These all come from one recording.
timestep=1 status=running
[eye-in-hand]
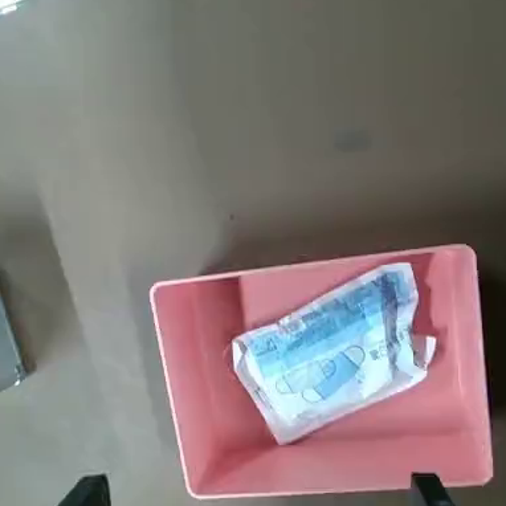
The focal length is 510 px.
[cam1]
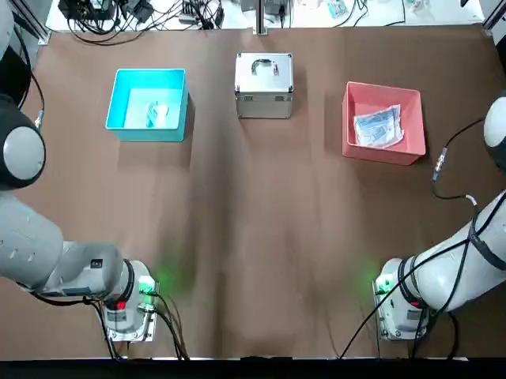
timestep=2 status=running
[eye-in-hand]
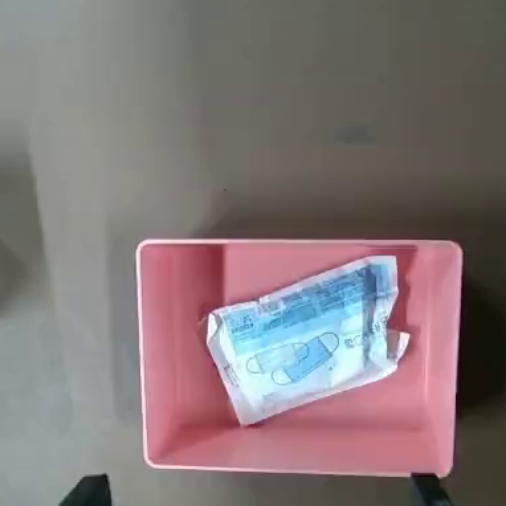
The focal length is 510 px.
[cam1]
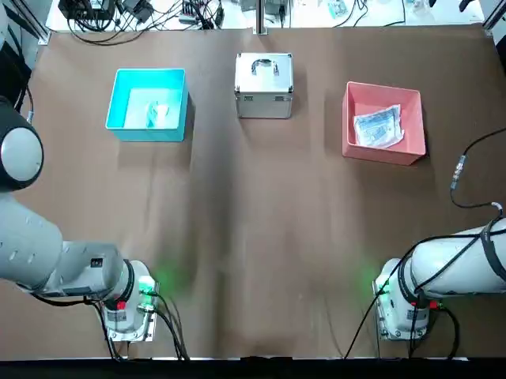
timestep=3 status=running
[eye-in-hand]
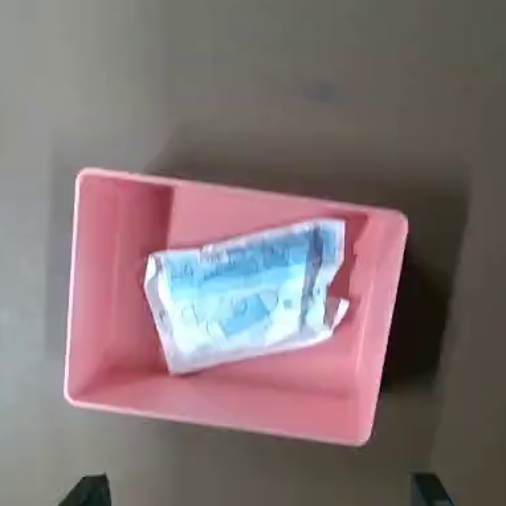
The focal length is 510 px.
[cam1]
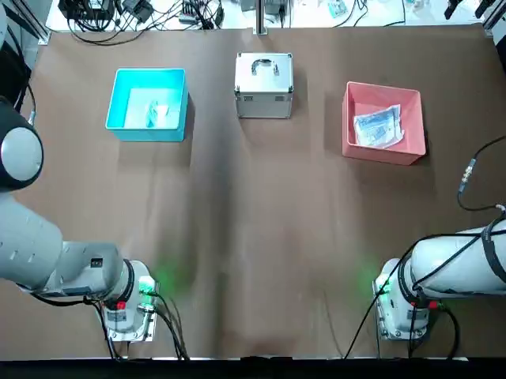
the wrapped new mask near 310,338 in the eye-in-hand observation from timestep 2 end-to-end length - 212 mm.
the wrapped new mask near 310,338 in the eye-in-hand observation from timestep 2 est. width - 135 mm.
